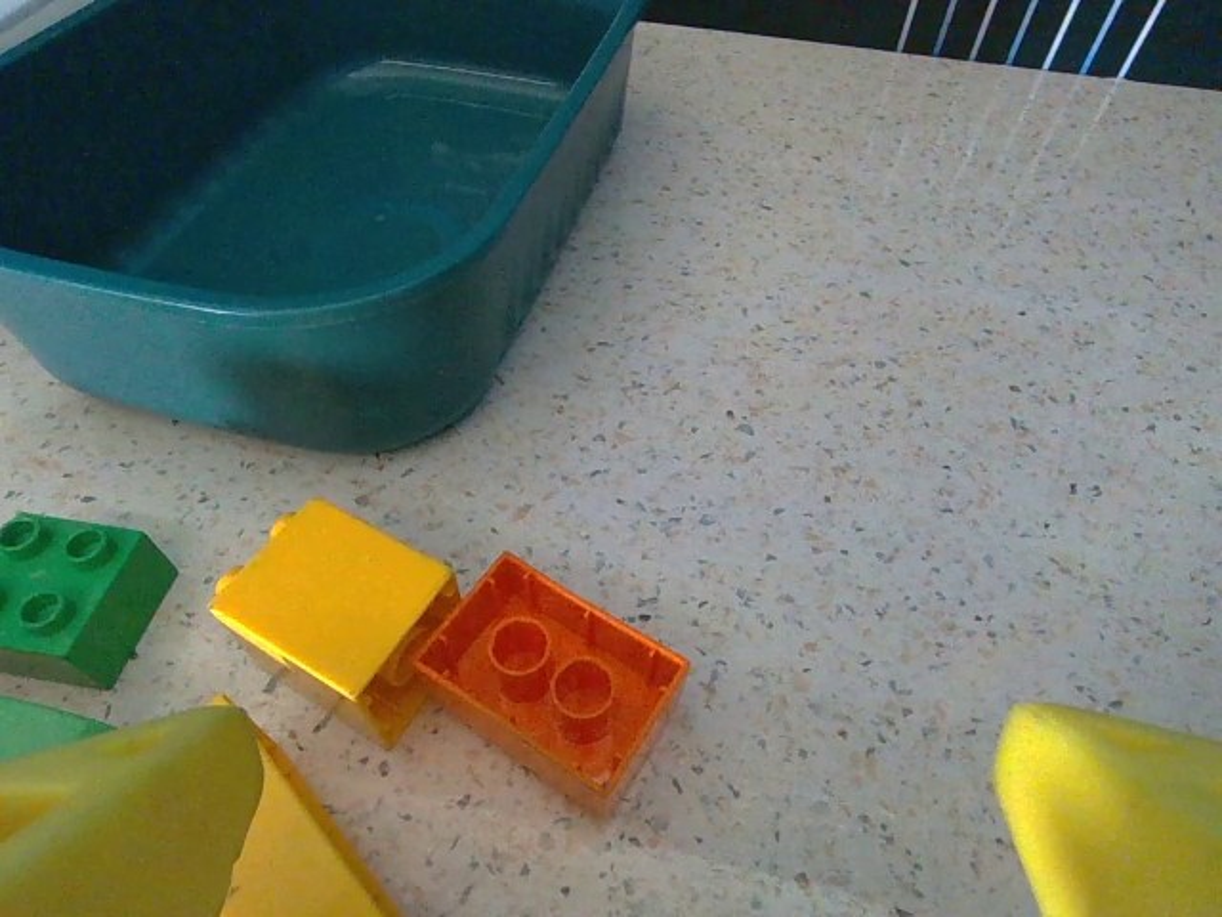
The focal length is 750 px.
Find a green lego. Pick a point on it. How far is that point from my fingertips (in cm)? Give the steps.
Where the fingertips would meet: at (624, 743), depth ≈ 9.3 cm
Green lego: at (83, 587), depth ≈ 16.2 cm
Forward = object depth − fingertip depth = 16.2 − 9.3 = 6.9 cm
Right of the fingertips ≈ -11.8 cm
Down from the fingertips ≈ -0.8 cm
Straight-line distance = √(forward² + right² + down²) = √(6.9² + (-11.8)² + (-0.8)²) = 13.7 cm
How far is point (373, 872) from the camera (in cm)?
14.8
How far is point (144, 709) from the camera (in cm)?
16.5
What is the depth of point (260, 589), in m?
0.151
